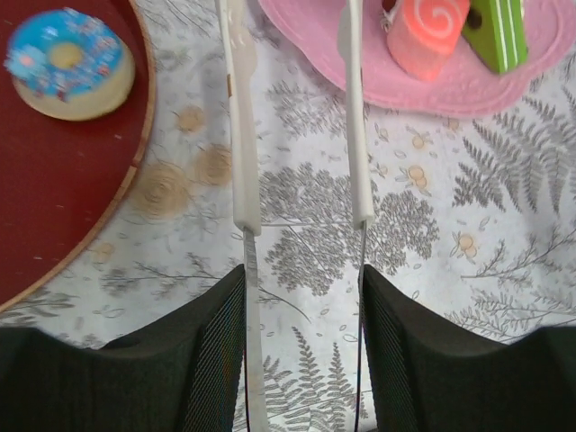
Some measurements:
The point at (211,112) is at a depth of 10.9 inches.
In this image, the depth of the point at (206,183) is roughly 10.4 inches.
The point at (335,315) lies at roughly 9.8 inches from the camera.
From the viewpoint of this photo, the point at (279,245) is 10.1 inches away.
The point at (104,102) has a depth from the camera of 9.9 inches.
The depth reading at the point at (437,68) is 10.8 inches.
